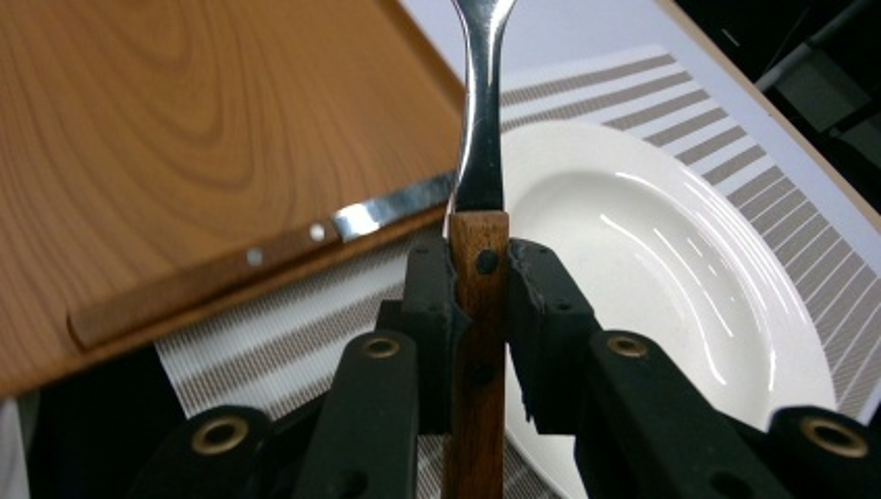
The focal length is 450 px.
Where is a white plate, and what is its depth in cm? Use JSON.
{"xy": [674, 267], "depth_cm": 25.9}
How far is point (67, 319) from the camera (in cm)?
14.7
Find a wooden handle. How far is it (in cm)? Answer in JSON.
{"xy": [98, 323], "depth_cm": 14.7}
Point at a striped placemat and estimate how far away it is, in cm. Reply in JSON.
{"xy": [254, 358], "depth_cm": 17.1}
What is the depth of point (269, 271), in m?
0.177
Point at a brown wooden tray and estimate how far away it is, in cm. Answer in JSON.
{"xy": [208, 119], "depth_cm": 21.1}
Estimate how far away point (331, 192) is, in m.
0.215
